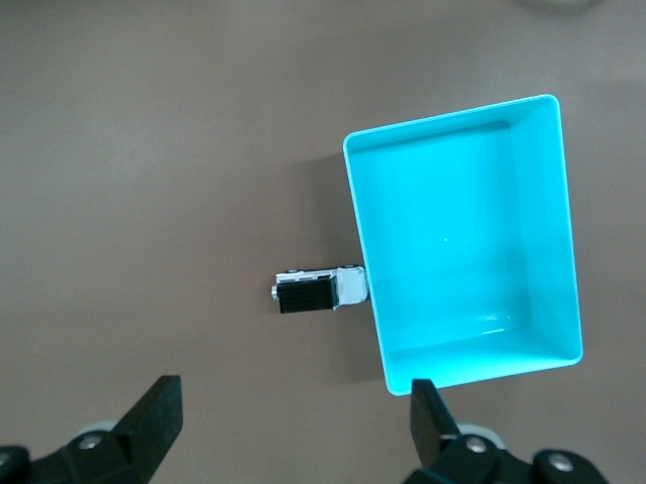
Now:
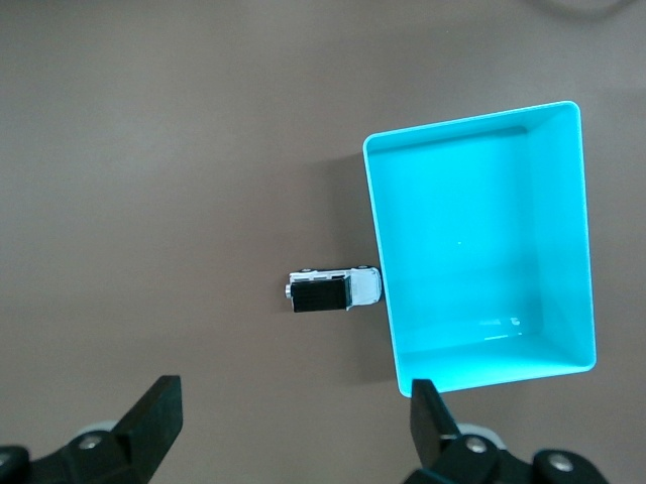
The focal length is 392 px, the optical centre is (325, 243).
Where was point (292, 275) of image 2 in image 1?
[278, 276]
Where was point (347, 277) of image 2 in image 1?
[333, 277]
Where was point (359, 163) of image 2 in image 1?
[342, 162]
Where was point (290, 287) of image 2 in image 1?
[276, 289]
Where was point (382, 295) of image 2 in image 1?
[368, 294]
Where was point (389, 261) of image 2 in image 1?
[373, 260]
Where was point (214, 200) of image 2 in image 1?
[197, 202]
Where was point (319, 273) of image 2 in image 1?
[305, 274]
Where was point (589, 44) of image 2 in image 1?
[569, 38]
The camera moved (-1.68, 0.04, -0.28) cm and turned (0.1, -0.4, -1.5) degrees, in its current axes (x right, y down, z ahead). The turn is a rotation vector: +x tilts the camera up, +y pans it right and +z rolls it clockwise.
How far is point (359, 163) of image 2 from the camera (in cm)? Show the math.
In image 1: (342, 162)
Lens distortion: small
Corrected for the turn = (342, 162) rotated by (-0.1, 0.4, 1.5) degrees = (347, 163)
Shift in x = 347 - 359 = -12 px
Pixels from centre = 347 - 325 = 22 px
Depth = (focal length * move right - pixels from centre * move ahead) / shift = (392 * (-1.68) - 22 * (-0.28)) / (-12) = (-658.56 - (-6.16)) / (-12) = -652.4 / (-12) = 54.4 cm
